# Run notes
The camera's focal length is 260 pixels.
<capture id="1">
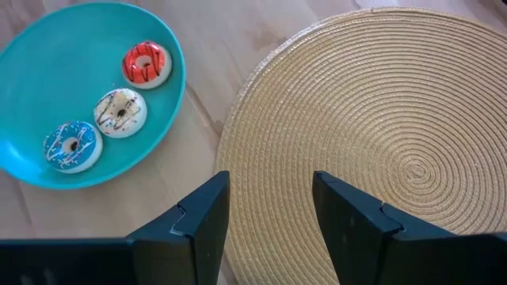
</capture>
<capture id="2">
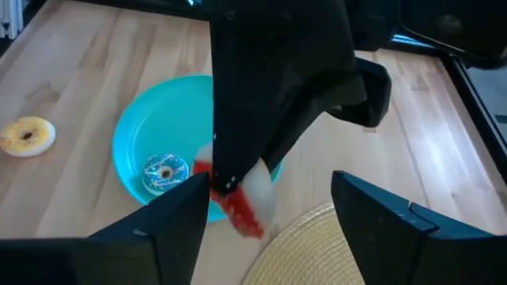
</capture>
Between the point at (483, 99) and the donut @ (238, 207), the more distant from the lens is the point at (483, 99).
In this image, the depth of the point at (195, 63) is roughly 397mm.
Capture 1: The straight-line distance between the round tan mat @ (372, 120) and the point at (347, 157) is 45mm.
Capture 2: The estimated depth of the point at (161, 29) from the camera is 425mm.
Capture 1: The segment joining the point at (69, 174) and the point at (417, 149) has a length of 320mm.
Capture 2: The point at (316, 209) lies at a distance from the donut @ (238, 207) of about 222mm.
